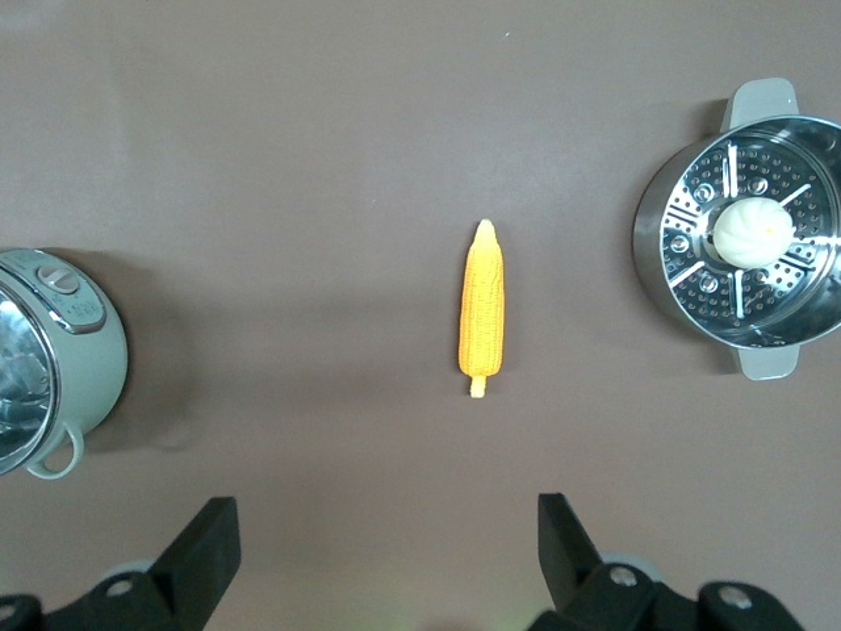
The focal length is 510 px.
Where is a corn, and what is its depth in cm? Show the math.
Location: (482, 295)
Opposite edges: (478, 397), (486, 220)
Size in pixels = sqrt((486 - 478)^2 + (397 - 220)^2) = 177 px
True size: about 20.9 cm
Depth = focal length * true size / size in pixels = 510 * 20.9 / 177 = 60.2 cm
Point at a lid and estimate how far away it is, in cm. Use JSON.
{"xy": [28, 377], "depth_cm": 53.8}
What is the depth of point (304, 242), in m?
0.607
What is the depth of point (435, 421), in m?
0.640
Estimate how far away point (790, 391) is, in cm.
61.3
